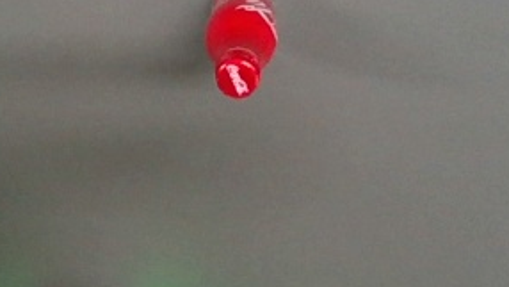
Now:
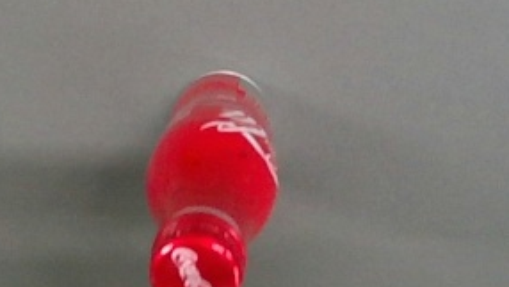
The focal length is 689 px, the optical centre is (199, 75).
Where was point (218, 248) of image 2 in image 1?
[248, 65]
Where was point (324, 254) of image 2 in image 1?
[307, 87]
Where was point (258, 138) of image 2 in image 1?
[267, 14]
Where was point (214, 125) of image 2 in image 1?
[242, 7]
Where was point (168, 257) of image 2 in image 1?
[224, 69]
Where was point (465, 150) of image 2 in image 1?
[397, 23]
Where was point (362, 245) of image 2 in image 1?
[331, 82]
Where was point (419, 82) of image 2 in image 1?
out of view
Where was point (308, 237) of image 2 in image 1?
[297, 77]
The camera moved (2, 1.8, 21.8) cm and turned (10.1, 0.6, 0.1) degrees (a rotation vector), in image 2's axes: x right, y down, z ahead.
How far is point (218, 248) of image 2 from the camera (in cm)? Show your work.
In image 1: (248, 65)
Lens distortion: small
With the camera's turn undone = (248, 65) rotated by (-10.1, -0.6, -0.1) degrees = (241, 187)
Disparity in y = 187 − 248 = -61 px
Pixels from centre = 187 − 75 = 112 px
Depth = (focal length × move down − pixels from centre × move ahead) / disparity = (689 × 1.8 − 112 × 21.8) / (-61) = (1240.2 − 2441.6) / (-61) = -1201.4 / (-61) = 19.7 cm
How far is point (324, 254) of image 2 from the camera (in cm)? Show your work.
In image 1: (307, 87)
Lens distortion: small
With the camera's turn undone = (307, 87) rotated by (-10.1, -0.6, -0.1) degrees = (302, 210)
Disparity in y = 210 − 254 = -44 px
Pixels from centre = 210 − 75 = 135 px
Depth = (focal length × move down − pixels from centre × move ahead) / disparity = (689 × 1.8 − 135 × 21.8) / (-44) = (1240.2 − 2943) / (-44) = -1702.8 / (-44) = 38.7 cm
